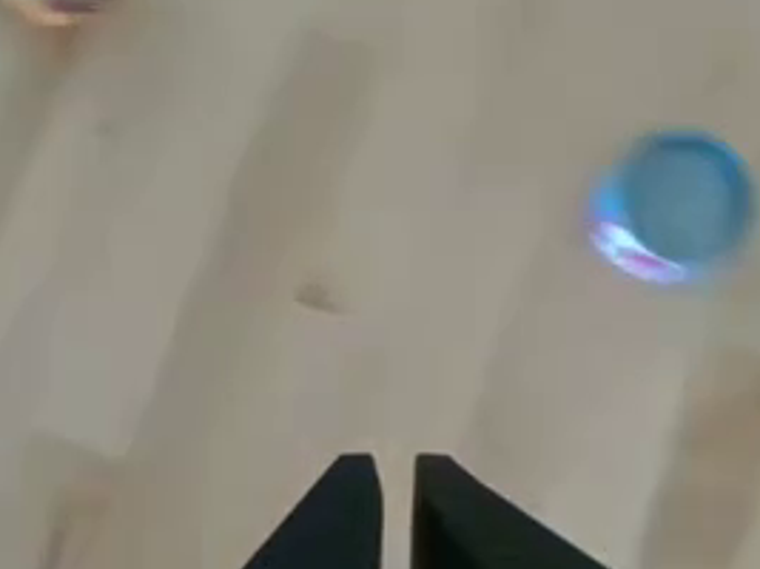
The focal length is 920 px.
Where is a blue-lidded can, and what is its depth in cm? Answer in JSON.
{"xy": [670, 211], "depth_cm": 42.0}
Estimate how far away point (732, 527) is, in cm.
42.4
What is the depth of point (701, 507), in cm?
42.5
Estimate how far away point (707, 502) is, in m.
0.425
